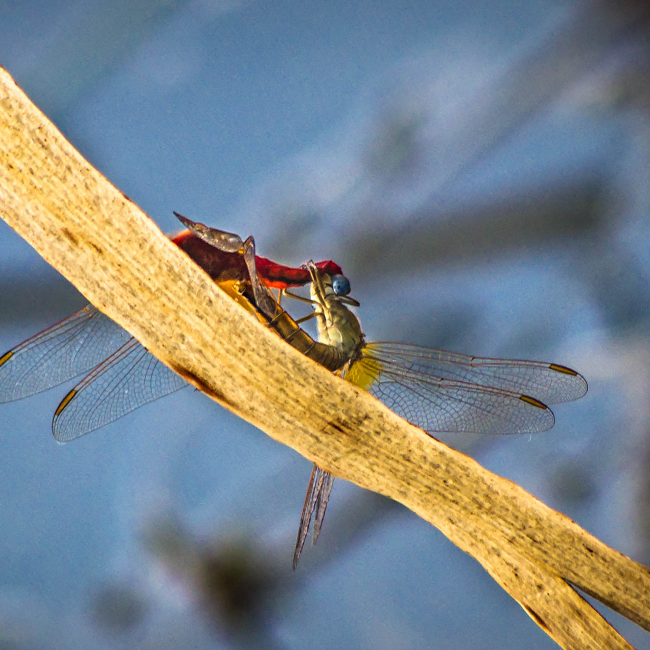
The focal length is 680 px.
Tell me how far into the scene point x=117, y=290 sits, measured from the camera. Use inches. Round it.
Around 2 inches

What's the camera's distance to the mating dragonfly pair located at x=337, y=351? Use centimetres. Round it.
Around 8 centimetres

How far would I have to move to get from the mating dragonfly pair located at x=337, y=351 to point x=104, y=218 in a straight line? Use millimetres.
Around 35 millimetres

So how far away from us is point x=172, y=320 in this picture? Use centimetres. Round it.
Around 6 centimetres

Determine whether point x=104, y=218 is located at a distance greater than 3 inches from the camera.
No

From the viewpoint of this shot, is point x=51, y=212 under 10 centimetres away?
Yes

